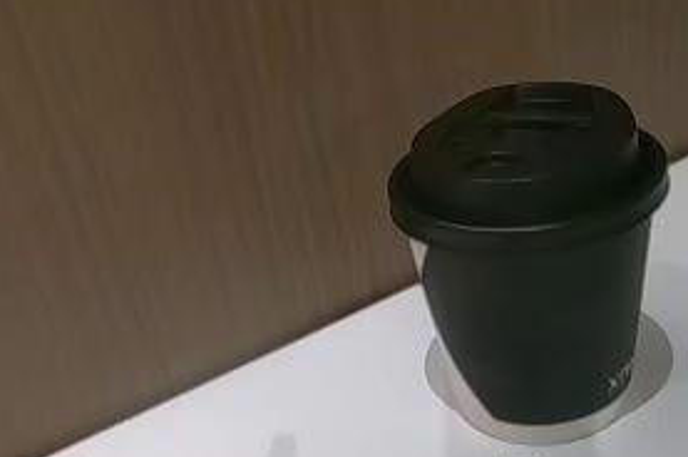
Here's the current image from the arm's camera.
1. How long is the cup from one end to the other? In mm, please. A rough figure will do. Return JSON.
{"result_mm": 115}
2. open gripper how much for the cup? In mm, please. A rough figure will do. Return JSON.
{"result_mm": 78}
